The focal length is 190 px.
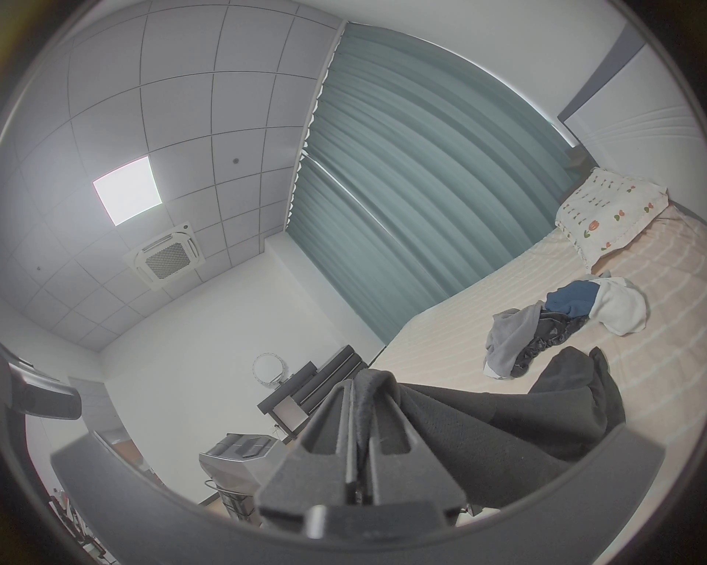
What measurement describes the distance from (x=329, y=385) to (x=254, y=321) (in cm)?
160.4

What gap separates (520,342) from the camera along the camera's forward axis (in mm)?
420

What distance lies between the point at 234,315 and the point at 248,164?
232.8cm

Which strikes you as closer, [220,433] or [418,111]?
[418,111]

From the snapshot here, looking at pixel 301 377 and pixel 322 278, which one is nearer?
pixel 301 377

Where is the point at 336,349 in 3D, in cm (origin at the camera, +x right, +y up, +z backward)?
(-29.0, -116.5, -317.9)

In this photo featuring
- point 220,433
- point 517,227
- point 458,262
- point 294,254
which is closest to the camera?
point 517,227

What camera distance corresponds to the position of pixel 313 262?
11.194 feet

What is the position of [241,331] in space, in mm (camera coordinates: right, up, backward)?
(-1839, -802, -2811)

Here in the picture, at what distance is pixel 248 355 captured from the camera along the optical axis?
8.816 feet

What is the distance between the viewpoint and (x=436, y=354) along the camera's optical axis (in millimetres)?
918

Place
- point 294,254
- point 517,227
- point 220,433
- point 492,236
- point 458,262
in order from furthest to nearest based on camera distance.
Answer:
1. point 294,254
2. point 220,433
3. point 458,262
4. point 492,236
5. point 517,227

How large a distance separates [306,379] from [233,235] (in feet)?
8.023

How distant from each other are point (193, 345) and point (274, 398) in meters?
1.598

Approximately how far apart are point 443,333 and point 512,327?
2.099 ft

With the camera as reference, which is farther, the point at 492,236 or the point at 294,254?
the point at 294,254

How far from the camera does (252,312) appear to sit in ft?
9.868

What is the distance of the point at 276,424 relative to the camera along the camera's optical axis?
2346 mm

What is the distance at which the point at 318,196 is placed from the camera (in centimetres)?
248.1

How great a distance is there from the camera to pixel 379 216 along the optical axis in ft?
6.627

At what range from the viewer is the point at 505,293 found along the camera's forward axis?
0.828 meters

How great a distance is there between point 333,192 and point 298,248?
4.944 feet

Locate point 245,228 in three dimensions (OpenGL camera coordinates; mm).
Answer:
(-1683, 849, -2687)
